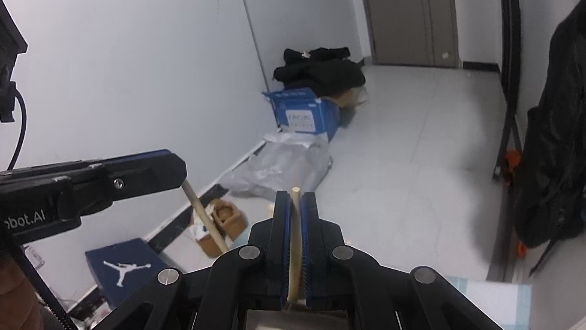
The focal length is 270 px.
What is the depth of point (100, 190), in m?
0.086
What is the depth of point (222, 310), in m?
0.054
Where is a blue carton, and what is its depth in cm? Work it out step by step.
Position in the image: (299, 111)
Edge pixels: (271, 103), (339, 119)
Size in pixels = √((339 - 271)² + (119 - 103)²) = 70 px
Actual size ≈ 38.3 cm
Distance from the camera = focal length × actual size / size in pixels = 270 × 38.3 / 70 = 147.7 cm
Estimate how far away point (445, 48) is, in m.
2.009
